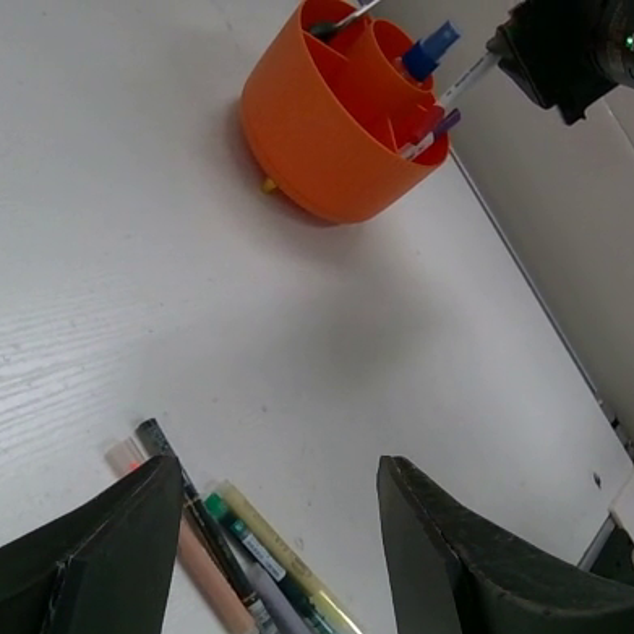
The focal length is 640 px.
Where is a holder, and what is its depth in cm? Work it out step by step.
Position in the image: (328, 112)
Opposite edges: (273, 42), (415, 184)
Size in the image = √((415 − 273)² + (184 − 42)²) = 201 px
Real size ≈ 13.7 cm
Distance = focal length × real size / size in the image = 640 × 13.7 / 201 = 43.6 cm
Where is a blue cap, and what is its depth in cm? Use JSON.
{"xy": [425, 52], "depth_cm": 42.7}
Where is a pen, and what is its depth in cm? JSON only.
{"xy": [153, 436], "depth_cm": 32.9}
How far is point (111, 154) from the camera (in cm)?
39.6
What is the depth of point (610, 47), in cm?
32.0
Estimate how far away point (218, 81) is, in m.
0.50
